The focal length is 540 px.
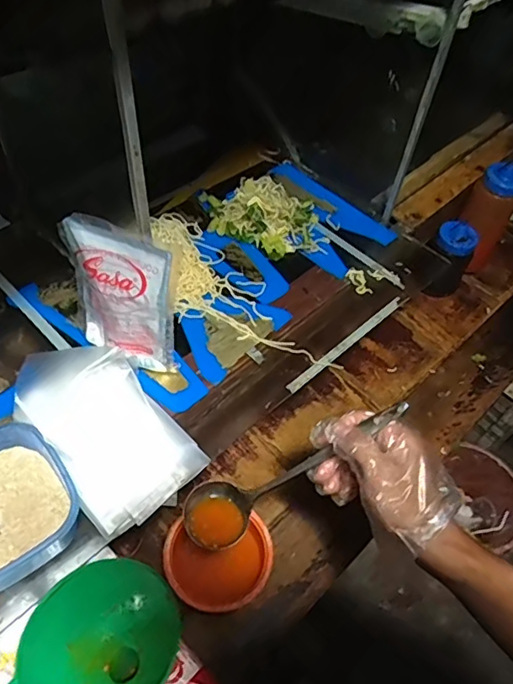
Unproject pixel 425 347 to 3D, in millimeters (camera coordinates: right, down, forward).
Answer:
(251, 8, 806)

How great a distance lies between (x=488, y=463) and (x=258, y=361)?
3.410ft

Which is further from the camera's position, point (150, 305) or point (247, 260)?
point (247, 260)

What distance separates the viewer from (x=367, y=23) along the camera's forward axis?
62.5cm

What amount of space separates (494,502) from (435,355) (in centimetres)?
81.6

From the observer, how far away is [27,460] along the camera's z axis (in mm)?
486

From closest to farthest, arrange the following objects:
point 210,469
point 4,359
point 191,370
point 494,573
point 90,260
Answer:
point 494,573, point 90,260, point 191,370, point 210,469, point 4,359

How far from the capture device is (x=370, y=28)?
24.64 inches

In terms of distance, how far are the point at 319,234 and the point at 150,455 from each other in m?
0.38

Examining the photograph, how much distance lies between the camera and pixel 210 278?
2.169 ft

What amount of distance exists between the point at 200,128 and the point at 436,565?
28.21 inches

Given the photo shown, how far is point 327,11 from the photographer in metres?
0.66

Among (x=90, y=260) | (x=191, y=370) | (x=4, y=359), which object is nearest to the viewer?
(x=90, y=260)

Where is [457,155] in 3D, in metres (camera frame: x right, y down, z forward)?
(0.315, -0.293, 0.850)

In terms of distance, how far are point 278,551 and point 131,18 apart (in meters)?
0.58

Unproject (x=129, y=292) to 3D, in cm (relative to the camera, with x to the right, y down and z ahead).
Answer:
(-11.9, -4.7, 50.5)

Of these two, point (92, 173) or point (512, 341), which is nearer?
point (92, 173)

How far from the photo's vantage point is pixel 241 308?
64.2cm

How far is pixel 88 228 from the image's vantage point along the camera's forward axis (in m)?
0.49

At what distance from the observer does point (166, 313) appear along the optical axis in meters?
0.51

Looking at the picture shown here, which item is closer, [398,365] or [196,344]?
[196,344]

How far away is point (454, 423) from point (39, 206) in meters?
0.62

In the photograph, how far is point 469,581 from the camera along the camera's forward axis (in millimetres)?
413
